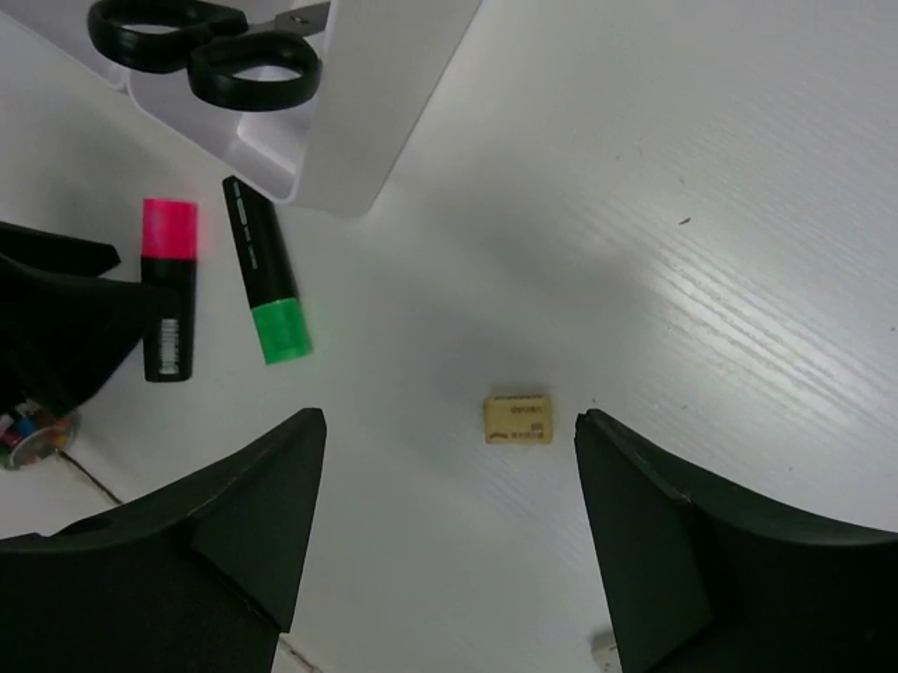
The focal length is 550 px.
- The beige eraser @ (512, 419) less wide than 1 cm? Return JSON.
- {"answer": false}
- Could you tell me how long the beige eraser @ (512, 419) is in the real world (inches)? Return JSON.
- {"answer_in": 1.3}
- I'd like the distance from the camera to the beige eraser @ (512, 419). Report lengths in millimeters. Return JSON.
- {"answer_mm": 266}
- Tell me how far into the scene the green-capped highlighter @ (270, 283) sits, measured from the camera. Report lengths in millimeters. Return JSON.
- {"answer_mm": 291}
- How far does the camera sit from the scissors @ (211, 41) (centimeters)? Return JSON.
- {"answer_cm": 15.9}
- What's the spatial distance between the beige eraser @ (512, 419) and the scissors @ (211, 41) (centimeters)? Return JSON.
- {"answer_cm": 19.2}
